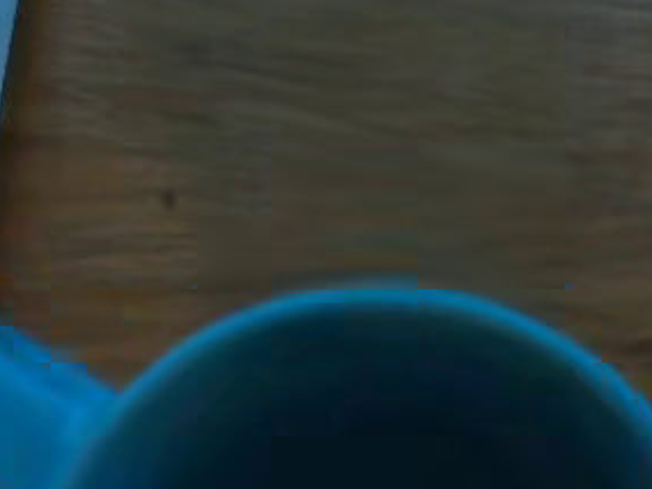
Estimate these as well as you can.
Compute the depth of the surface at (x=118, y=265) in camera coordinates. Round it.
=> Depth: 28 cm.
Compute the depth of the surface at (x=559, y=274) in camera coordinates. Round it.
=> Depth: 27 cm.
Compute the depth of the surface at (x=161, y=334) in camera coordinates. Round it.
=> Depth: 28 cm.
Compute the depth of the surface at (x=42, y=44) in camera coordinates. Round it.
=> Depth: 29 cm.
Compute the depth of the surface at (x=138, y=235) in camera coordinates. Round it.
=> Depth: 28 cm.
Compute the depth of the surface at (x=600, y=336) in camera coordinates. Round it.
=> Depth: 27 cm.
